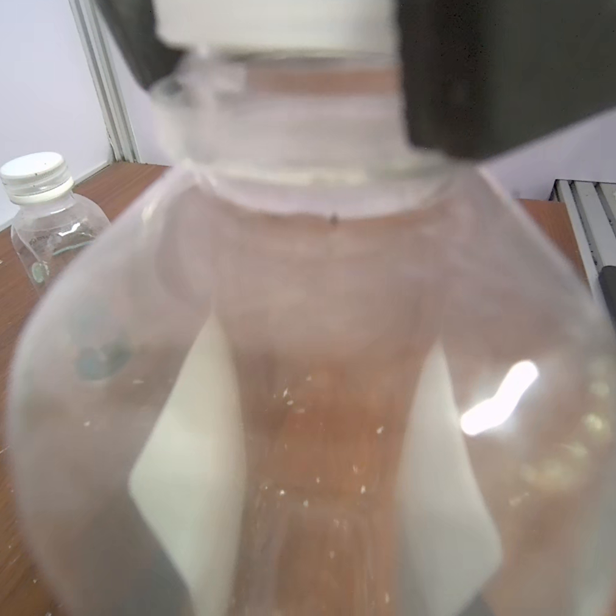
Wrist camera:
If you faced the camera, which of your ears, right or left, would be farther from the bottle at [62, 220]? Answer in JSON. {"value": "left"}
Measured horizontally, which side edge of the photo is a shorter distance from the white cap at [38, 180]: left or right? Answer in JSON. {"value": "left"}
